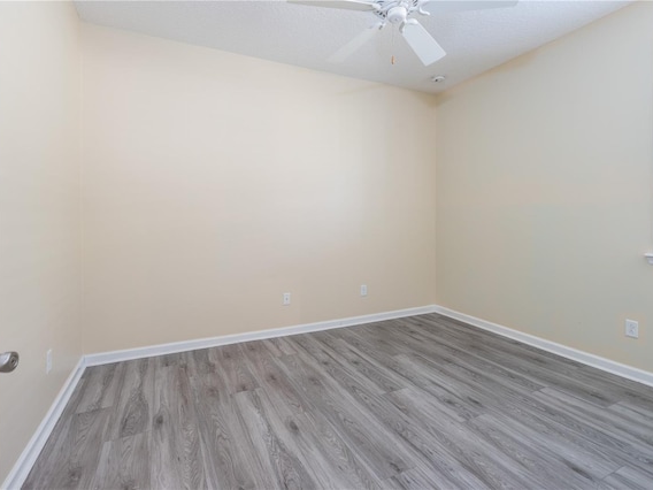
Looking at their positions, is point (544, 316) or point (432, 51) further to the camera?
point (544, 316)

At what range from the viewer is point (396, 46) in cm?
287

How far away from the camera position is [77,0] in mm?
2330

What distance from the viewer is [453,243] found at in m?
3.84

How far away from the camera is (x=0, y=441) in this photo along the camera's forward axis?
1.34 metres

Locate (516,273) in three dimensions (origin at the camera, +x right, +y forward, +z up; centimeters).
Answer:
(187, 314, -28)

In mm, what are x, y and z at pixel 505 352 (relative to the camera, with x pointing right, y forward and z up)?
(1585, 2825, -952)

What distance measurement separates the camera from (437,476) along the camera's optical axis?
1.47m

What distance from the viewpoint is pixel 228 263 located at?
10.1 feet

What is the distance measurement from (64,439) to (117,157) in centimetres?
202

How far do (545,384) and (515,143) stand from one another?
217 cm

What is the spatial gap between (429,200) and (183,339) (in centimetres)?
315

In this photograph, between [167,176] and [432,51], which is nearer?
[432,51]

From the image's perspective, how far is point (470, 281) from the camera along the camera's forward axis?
3.63 metres

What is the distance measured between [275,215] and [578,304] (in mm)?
2802

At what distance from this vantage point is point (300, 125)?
3336 millimetres

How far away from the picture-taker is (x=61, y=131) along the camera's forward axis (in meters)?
2.16

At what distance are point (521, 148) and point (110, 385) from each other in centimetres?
396

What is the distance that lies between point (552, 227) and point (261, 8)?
2.97m

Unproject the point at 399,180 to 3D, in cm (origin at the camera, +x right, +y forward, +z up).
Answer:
(88, 388, 78)
